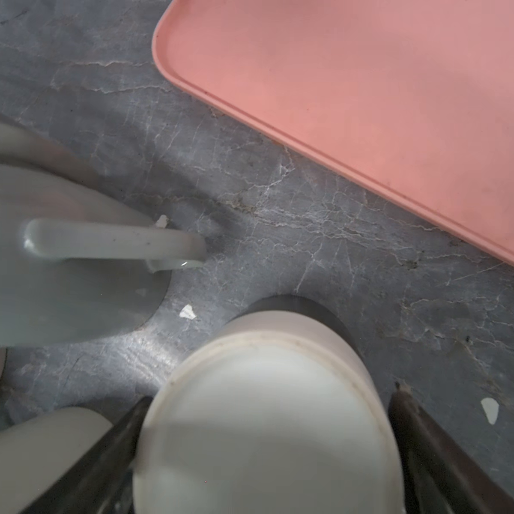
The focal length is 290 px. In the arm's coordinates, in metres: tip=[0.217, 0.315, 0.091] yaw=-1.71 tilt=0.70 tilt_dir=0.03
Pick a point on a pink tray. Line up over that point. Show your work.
Pink tray: at (494, 111)
Spot straight below the gripper: (289, 368)
Gap right in the picture ≈ 0.132 m
Gap up in the picture ≈ 0.145 m
Picture right, in the arm's axes = (cos(yaw), sin(yaw)) = (cos(-1.71), sin(-1.71)) = (-0.139, -0.990)
Picture up, in the arm's axes = (-sin(yaw), cos(yaw)) = (0.990, -0.139)
Move = gap right · picture right + gap up · picture up = 0.132 · (-0.139, -0.990) + 0.145 · (0.990, -0.139) = (0.125, -0.151) m
Target = tip + move = (0.217, 0.315) + (0.125, -0.151) = (0.342, 0.164) m
Length of the move = √(0.125² + (-0.151)²) = 0.196 m
Lined up before the move (within 0.02 m)? 0.196 ≥ 0.02, so no
